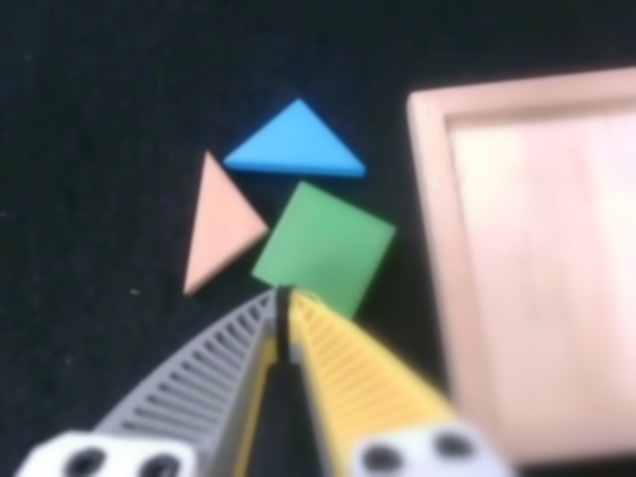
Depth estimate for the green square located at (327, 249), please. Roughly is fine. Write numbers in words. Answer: Six inches.
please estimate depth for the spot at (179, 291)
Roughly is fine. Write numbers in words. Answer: Six inches.
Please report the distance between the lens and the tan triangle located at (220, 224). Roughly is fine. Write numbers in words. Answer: Six inches.
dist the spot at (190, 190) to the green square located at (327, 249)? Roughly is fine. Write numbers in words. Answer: Two inches.
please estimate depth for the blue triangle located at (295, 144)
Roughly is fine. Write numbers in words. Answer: Six inches.
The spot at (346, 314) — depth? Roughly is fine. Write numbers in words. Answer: Six inches.
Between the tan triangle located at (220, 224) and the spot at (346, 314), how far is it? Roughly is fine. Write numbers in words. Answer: Two inches.
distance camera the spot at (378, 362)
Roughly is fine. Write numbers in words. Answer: Four inches.
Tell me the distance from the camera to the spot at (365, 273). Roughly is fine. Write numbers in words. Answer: Six inches.
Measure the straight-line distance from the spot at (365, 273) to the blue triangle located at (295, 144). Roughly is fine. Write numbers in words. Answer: Two inches.
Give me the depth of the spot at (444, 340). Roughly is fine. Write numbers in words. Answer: Six inches.
